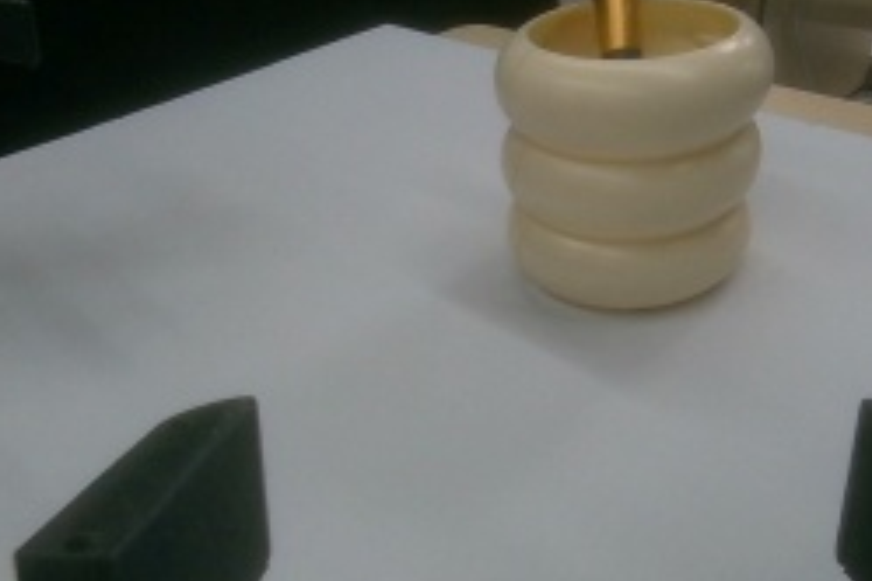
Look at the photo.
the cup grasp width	4 inches.
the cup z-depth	10 inches.
